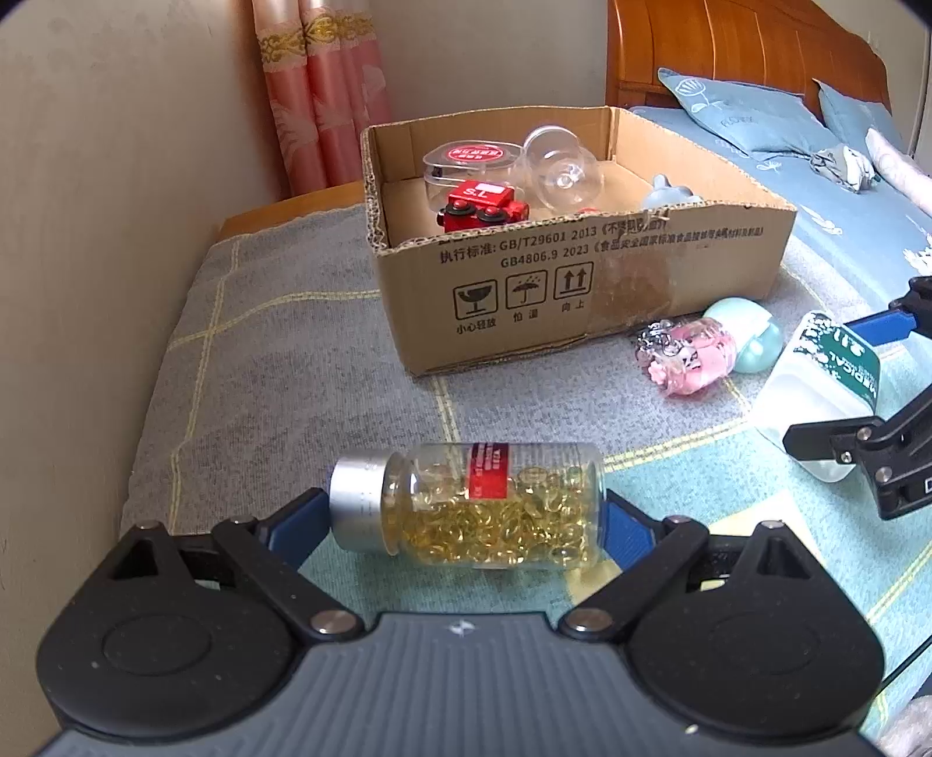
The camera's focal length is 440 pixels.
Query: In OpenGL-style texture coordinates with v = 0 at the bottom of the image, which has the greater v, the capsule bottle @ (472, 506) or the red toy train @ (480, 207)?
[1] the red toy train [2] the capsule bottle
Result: 1
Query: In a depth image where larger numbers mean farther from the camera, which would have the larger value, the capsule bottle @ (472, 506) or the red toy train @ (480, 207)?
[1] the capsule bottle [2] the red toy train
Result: 2
